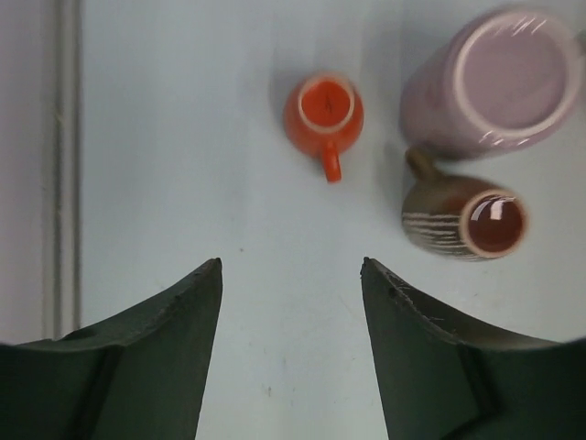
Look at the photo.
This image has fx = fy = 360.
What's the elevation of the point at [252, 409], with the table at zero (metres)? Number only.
0.000
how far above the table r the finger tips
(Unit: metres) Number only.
0.152
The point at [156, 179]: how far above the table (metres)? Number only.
0.000
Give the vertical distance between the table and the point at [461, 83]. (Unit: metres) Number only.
0.084
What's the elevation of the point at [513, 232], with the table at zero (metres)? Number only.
0.083
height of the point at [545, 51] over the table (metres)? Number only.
0.084
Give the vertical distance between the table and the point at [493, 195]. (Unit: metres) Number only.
0.084
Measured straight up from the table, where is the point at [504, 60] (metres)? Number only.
0.082
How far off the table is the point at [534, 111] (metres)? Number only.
0.084
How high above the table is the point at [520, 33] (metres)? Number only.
0.085
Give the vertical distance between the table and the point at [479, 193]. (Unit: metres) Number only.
0.082
